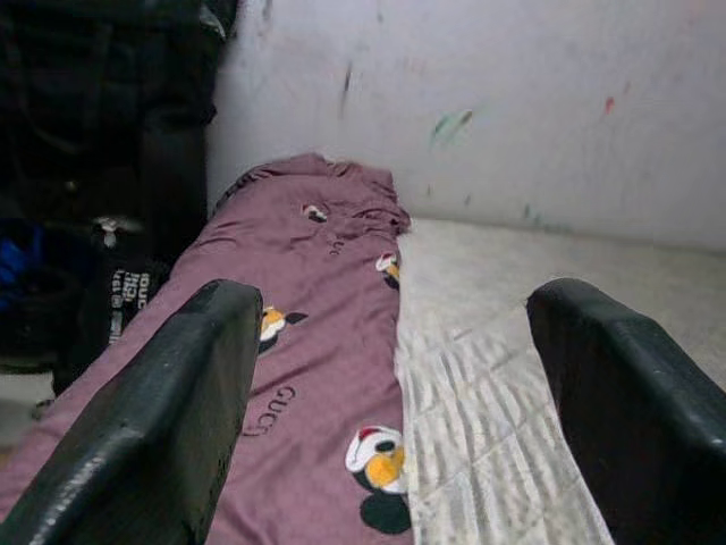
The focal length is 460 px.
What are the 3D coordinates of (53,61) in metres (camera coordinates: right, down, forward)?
(-0.592, -0.391, 0.884)

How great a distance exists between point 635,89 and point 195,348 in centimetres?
146.0

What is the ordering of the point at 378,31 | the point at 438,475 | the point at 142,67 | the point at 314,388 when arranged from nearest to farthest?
the point at 438,475 → the point at 314,388 → the point at 142,67 → the point at 378,31

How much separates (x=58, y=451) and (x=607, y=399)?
7.6cm

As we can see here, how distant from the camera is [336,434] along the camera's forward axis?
21.33 inches

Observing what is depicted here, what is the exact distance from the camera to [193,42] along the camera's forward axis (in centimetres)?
95.2

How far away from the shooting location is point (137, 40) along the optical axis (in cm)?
87.9

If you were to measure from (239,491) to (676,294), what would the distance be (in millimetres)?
1056

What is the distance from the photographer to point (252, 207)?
43.20 inches

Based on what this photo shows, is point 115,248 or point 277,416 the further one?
point 115,248

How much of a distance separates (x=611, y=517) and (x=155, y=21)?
1047 millimetres

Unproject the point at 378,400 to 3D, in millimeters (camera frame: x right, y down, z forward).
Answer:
(20, 175, 603)

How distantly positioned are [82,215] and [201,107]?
1.190 ft

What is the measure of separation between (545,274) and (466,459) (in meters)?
0.650

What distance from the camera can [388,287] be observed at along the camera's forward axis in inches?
35.10

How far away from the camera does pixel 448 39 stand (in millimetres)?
1194

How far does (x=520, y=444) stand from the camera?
0.591 m

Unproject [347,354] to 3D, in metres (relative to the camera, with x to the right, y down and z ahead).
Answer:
(-0.023, 0.130, 0.680)

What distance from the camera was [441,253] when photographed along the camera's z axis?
3.718 ft

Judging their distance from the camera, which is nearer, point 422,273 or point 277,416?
point 277,416

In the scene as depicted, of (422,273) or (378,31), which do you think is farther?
(378,31)

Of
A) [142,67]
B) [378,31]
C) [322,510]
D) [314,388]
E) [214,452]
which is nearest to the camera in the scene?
[214,452]

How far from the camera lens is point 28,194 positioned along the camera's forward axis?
3.358 ft
